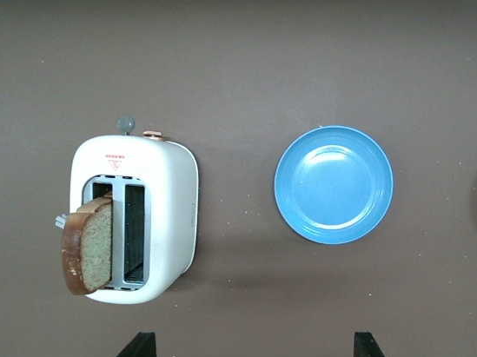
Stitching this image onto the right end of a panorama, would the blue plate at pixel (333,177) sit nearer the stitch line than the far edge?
No
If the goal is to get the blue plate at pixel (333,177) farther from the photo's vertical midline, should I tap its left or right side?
Left
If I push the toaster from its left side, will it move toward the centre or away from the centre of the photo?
Toward the centre
